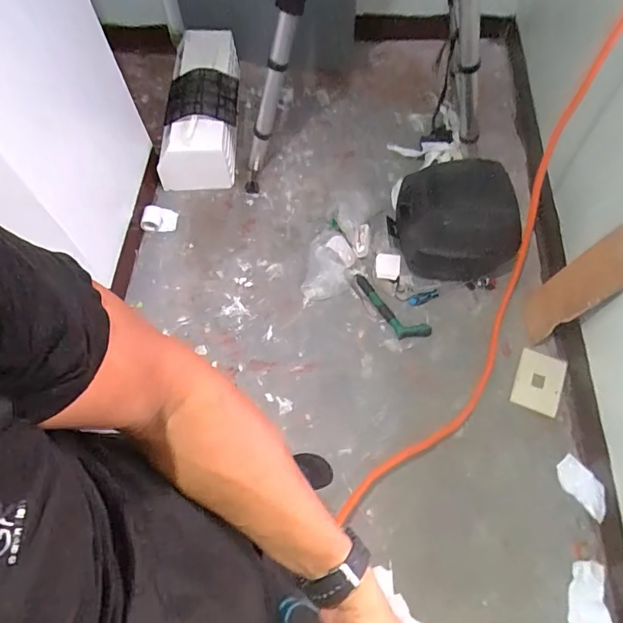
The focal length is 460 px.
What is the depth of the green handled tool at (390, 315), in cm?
163.7
